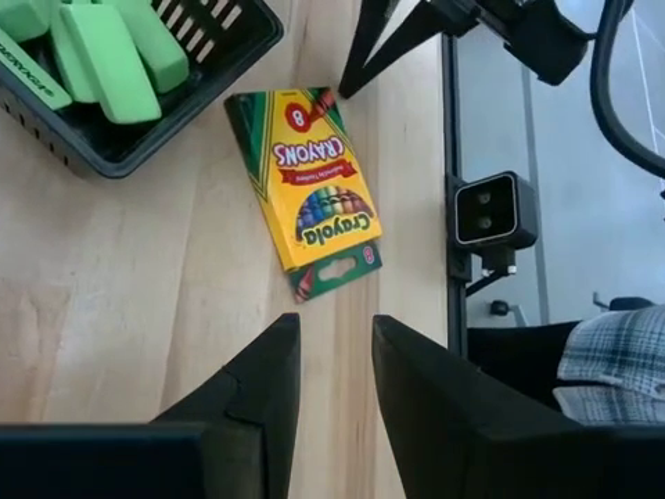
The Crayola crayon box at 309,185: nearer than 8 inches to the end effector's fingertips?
Yes

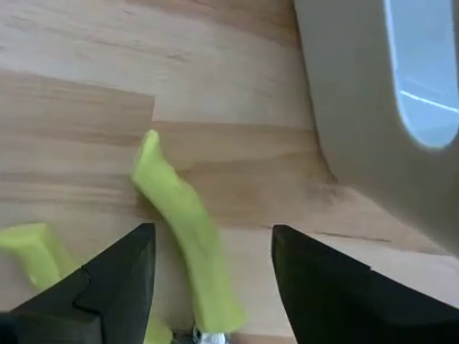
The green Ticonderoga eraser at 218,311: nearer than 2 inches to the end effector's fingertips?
Yes

